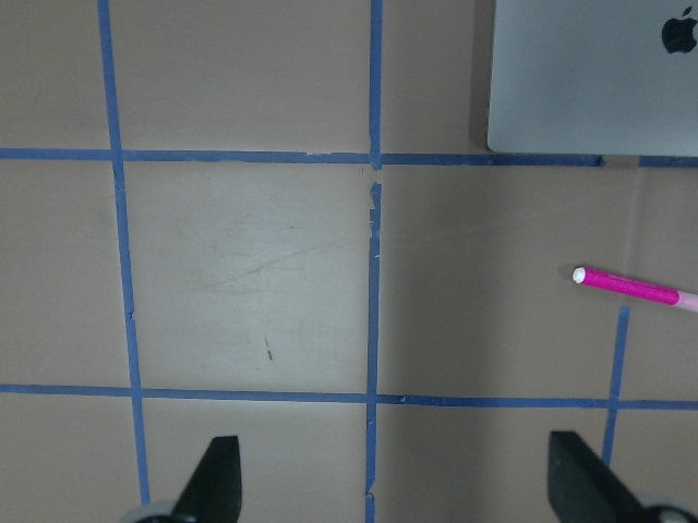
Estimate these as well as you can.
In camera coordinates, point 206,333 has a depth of 49.5 cm.
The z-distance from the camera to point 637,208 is 46.2 cm.
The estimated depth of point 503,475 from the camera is 52.8 cm.
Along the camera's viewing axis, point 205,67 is 43.8 cm out.
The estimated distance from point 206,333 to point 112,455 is 17.7 cm.
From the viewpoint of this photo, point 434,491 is 53.6 cm away.
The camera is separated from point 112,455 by 53.2 cm.
